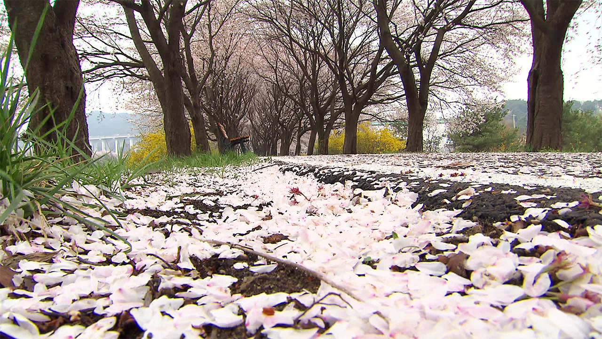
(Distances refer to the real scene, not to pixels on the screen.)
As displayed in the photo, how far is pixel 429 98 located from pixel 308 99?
757 cm

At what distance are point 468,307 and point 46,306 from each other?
0.86m

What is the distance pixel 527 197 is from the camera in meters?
1.12

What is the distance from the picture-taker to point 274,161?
6859 mm

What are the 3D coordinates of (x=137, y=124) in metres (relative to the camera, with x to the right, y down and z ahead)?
(-11.85, -3.28, 22.06)

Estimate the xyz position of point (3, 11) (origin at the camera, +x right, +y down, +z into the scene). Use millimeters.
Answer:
(-8840, -4703, 9070)

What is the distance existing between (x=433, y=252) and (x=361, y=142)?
66.0 ft

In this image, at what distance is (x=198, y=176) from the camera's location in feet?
11.7

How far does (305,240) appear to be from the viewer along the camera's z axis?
1.04m

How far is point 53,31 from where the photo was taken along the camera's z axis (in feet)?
10.6

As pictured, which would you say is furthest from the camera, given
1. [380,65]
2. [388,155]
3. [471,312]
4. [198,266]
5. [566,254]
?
[380,65]

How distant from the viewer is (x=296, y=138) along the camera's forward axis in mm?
35031

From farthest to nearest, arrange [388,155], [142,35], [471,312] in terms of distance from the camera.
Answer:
[142,35], [388,155], [471,312]

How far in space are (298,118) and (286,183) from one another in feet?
55.8

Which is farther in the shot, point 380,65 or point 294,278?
point 380,65

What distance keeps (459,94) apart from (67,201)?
16410 millimetres

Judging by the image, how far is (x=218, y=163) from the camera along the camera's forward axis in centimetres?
482

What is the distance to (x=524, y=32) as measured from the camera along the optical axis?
11742 millimetres

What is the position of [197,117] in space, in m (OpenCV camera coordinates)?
(-3.02, -1.50, 8.88)

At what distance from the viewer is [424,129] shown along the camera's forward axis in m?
25.0

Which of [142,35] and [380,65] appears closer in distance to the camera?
[142,35]

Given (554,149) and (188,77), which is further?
(188,77)

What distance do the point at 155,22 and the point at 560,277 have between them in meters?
6.96
